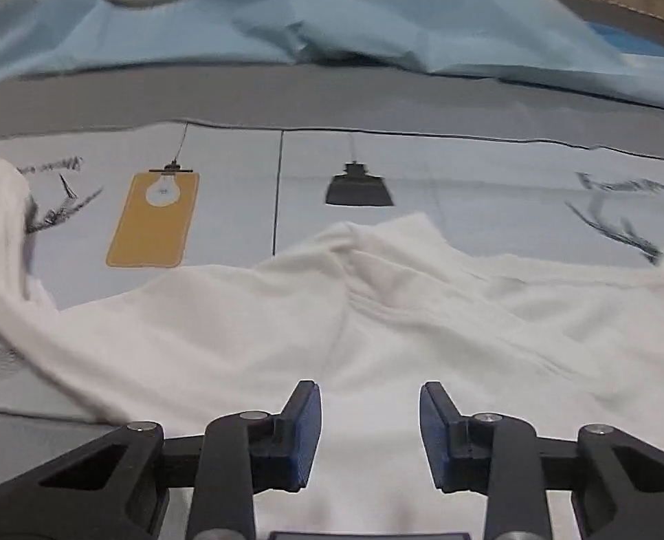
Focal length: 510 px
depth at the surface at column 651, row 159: 52.0 centimetres.
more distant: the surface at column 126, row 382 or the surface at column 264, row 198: The surface at column 264, row 198.
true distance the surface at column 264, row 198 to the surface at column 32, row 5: 50.4 centimetres.
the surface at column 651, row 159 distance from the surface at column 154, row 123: 56.8 centimetres.
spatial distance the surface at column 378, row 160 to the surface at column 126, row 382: 29.8 centimetres.
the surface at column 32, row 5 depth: 55.7 centimetres.
